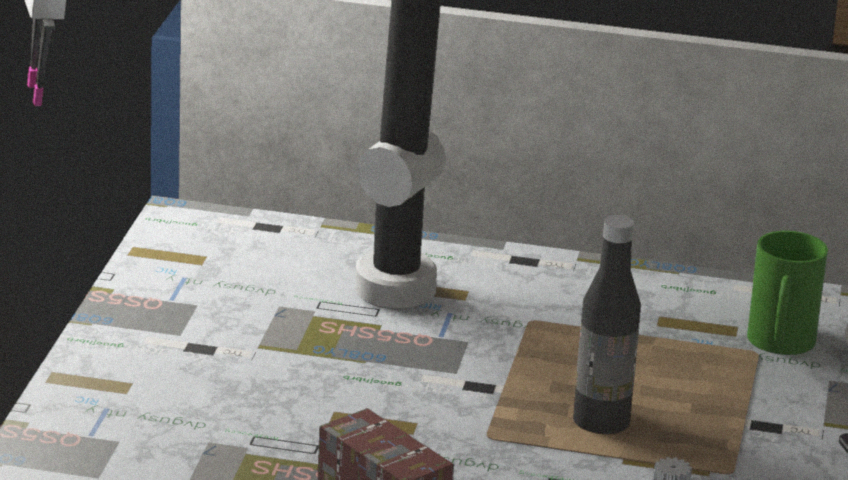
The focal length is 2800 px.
The range from the camera to the mug at pixel [787, 292] is 3.01 m.
Measured from the camera, the bottle at pixel [609, 336] is 2.85 m away.
Seen from the camera, the point at [820, 263] lies at a depth of 3.04 m.
From the viewpoint of this photo, the point at [38, 78] is 3.29 m away.
Judging by eye, the point at [816, 295] is 3.06 m from the camera.
